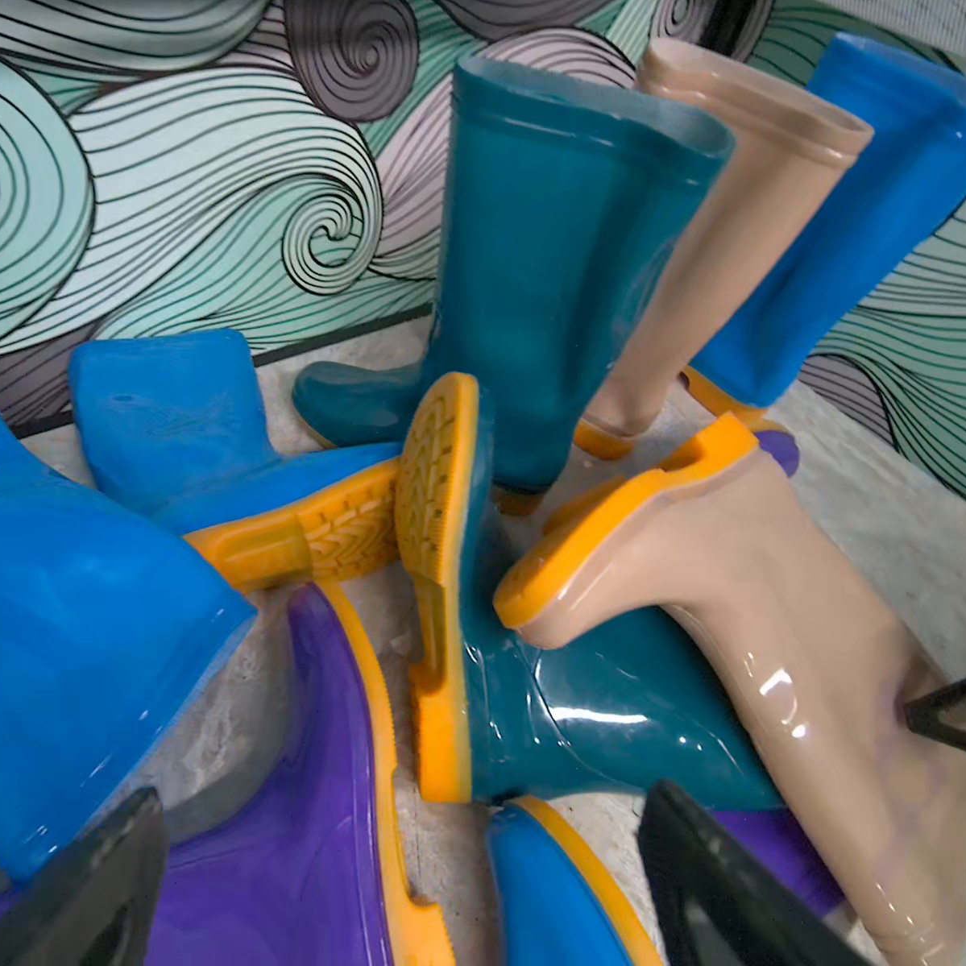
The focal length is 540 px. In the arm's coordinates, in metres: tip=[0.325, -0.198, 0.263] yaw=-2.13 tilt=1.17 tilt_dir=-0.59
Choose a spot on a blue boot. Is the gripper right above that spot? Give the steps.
Blue boot: pixel (283, 520)
Where the gripper would land: (373, 908)
Gap right in the picture ≈ -0.067 m
Gap up in the picture ≈ 0.192 m
Picture right, in the arm's axes = (cos(yaw), sin(yaw)) = (cos(-2.13), sin(-2.13)) = (-0.531, -0.848)
Picture up, in the arm's axes = (-sin(yaw), cos(yaw)) = (0.848, -0.531)
Move = gap right × picture right + gap up × picture up = -0.067 × (-0.531, -0.848) + 0.192 × (0.848, -0.531) = (0.198, -0.045) m
Goal = tip + move = (0.325, -0.198) + (0.198, -0.045) = (0.523, -0.243) m
Distance to move = √(0.198² + (-0.045)²) = 0.203 m
Lined up (within 0.02 m)? 0.203 ≥ 0.02, so no
